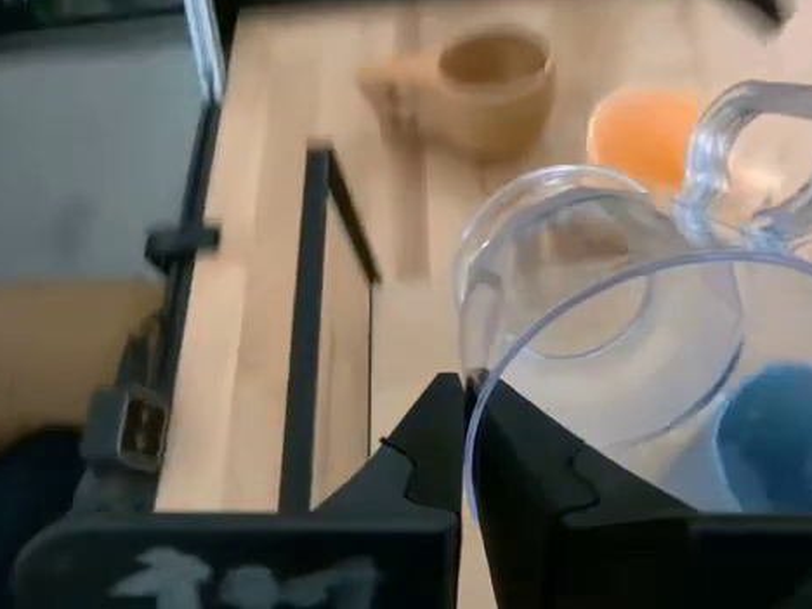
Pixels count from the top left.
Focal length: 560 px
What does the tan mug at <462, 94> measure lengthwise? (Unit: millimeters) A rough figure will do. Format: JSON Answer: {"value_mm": 138}
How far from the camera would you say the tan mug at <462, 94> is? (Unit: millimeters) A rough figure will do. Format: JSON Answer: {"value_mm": 396}
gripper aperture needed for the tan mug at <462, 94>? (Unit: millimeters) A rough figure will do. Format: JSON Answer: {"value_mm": 88}
